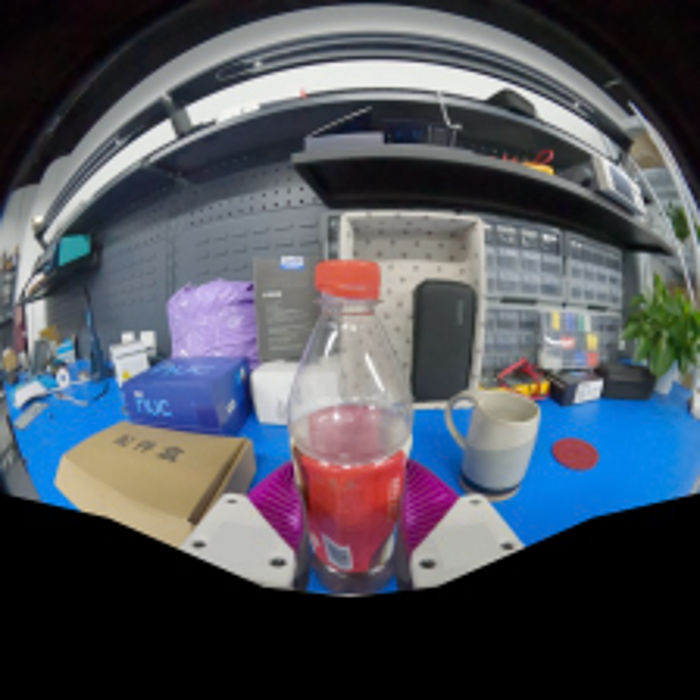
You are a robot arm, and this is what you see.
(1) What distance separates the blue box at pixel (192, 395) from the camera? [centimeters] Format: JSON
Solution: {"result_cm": 33.6}
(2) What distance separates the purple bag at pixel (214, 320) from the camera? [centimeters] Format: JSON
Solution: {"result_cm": 49.5}
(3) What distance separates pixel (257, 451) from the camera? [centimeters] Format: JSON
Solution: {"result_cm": 36.4}
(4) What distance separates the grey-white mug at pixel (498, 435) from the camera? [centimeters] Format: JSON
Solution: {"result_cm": 22.5}
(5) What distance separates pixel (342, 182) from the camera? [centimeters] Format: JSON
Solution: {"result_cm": 49.5}
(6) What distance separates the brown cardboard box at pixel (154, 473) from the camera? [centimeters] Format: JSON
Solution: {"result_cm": 19.1}
